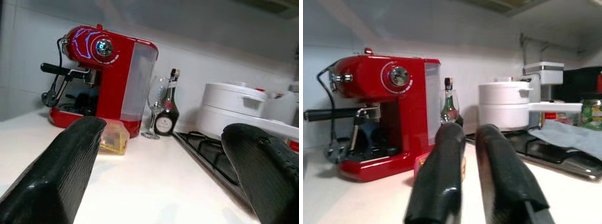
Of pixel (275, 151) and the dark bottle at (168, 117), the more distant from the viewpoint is the dark bottle at (168, 117).
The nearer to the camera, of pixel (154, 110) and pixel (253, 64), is pixel (154, 110).
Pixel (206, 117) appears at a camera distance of 609 millimeters.
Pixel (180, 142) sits 645 millimeters from the camera.
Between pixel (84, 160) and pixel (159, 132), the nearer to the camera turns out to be pixel (84, 160).
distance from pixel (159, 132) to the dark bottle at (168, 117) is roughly 62 millimeters
